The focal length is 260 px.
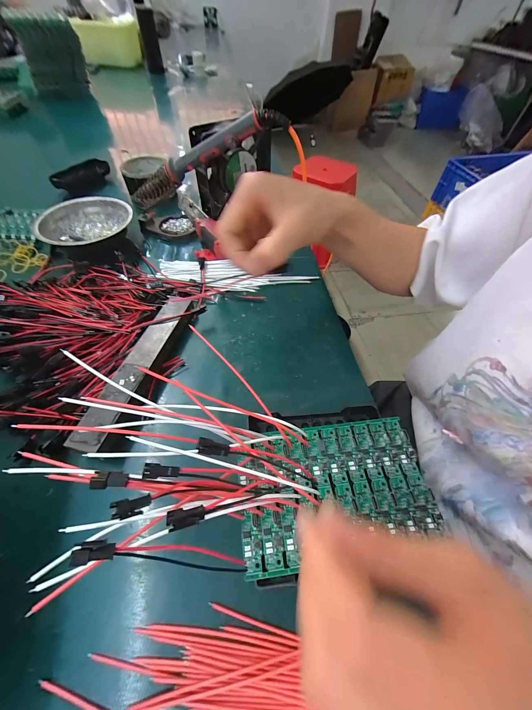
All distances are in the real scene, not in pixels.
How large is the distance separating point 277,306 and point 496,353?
0.723 ft

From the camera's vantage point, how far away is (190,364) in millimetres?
284

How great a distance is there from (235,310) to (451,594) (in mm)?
296

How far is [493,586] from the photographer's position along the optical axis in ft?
0.294

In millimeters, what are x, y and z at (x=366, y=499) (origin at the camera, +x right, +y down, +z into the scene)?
(73, 105, 191)

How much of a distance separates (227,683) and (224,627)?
2.3cm

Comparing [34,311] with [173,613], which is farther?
[34,311]

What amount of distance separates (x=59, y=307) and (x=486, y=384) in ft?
1.317

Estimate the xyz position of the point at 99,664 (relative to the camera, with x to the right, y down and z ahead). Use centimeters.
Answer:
(-10.1, 18.7, 15.8)

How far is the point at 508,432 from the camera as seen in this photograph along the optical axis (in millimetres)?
189

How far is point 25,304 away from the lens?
0.875ft

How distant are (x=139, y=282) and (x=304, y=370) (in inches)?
9.45

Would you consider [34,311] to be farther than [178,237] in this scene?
No

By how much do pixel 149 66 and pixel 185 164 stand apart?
1.479 m

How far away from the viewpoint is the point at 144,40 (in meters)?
1.103

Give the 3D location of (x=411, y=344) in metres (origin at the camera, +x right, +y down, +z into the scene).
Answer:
(0.650, -0.048, 1.167)

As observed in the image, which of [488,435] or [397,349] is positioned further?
[397,349]

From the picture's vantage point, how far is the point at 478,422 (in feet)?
0.678

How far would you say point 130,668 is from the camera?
0.516 feet

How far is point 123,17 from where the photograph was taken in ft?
4.112

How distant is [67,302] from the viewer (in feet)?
0.920

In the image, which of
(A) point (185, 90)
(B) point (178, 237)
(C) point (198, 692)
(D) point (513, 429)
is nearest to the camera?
(C) point (198, 692)

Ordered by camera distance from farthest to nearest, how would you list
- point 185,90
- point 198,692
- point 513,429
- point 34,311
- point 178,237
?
point 185,90
point 178,237
point 34,311
point 513,429
point 198,692
